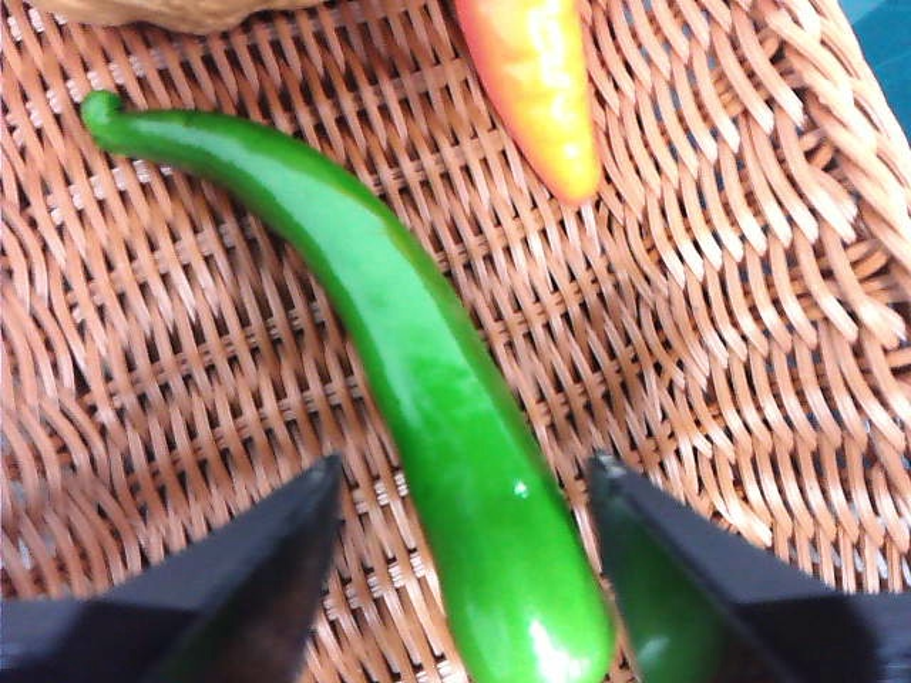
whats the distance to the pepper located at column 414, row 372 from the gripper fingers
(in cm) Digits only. 2.4
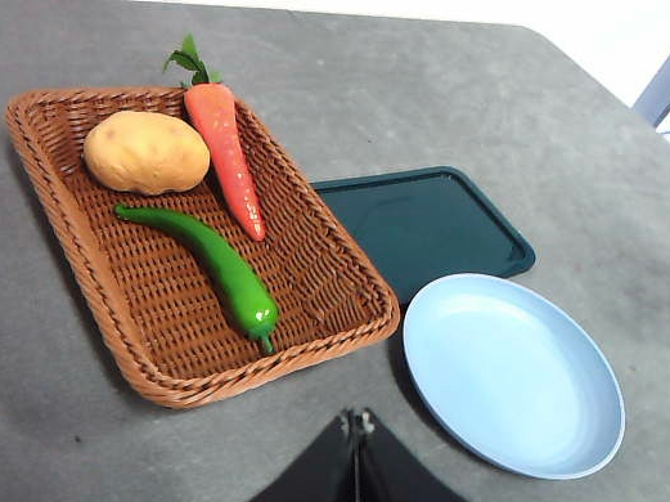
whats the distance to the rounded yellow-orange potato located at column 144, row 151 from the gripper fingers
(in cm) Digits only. 38.1
